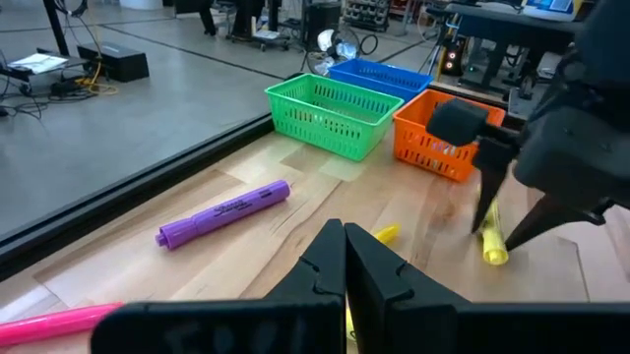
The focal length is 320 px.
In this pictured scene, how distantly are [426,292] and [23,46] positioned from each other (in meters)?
4.067

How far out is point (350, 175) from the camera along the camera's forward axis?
0.359 meters

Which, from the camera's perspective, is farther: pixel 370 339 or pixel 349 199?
pixel 349 199

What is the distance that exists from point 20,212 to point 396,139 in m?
1.716

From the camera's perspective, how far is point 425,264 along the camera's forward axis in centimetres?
26.1

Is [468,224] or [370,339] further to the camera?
[468,224]

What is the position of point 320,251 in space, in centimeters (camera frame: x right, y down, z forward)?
(0.1, 1.8, 8.0)

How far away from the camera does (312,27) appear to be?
350.8 cm

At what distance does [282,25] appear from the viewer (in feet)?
13.010

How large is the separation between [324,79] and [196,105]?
2229 mm

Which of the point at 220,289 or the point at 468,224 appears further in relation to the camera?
the point at 468,224

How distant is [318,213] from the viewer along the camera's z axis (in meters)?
0.299

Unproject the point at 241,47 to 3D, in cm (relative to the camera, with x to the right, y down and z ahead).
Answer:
(-94.4, -164.2, 394.2)

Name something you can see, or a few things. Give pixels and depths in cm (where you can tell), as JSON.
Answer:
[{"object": "purple marker", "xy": [224, 213], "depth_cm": 26.5}, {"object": "orange mesh plastic bin", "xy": [418, 144]}]

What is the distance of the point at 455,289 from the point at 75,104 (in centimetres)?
277.8

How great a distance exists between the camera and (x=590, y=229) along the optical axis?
323 mm

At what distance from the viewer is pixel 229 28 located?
3974mm

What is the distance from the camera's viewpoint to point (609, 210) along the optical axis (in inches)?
14.08
